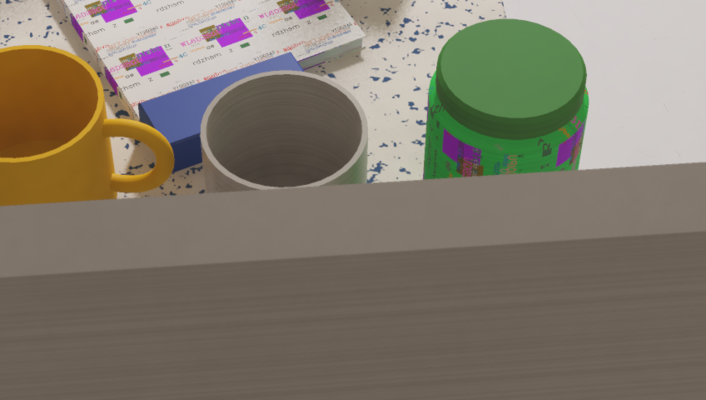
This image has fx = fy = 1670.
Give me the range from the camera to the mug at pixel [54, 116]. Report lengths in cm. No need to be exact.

96 centimeters

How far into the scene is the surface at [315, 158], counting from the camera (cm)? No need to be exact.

95 centimeters

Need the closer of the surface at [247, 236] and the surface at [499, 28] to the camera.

the surface at [247, 236]

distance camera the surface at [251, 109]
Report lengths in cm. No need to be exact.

91 centimeters

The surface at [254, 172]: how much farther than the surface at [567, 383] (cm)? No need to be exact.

55 centimeters

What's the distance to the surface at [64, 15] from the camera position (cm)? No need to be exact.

105 centimeters

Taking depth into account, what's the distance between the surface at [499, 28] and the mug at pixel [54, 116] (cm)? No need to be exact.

28 centimeters

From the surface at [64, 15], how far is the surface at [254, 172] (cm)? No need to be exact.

19 centimeters

